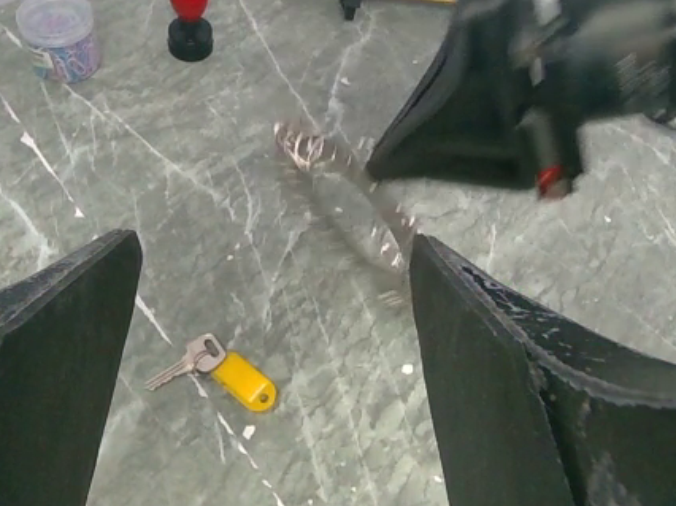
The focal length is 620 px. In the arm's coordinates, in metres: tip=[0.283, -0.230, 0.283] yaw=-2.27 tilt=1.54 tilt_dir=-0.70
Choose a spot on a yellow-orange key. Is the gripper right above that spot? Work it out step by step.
Yellow-orange key: at (234, 373)
Where the gripper would land: (249, 491)
Error right in the image ≈ -0.014 m
Error up in the image ≈ 0.067 m
Image right, in the arm's axes = (cos(yaw), sin(yaw)) = (cos(-2.27), sin(-2.27)) = (-0.644, -0.765)
Image up, in the arm's axes = (-sin(yaw), cos(yaw)) = (0.765, -0.644)
Move = error right × image right + error up × image up = -0.014 × (-0.644, -0.765) + 0.067 × (0.765, -0.644) = (0.060, -0.032) m
Goal = tip + move = (0.283, -0.230) + (0.060, -0.032) = (0.343, -0.262) m
Length of the move = √(0.060² + (-0.032)²) = 0.068 m
Lined up (within 0.02 m)? 0.068 ≥ 0.02, so no
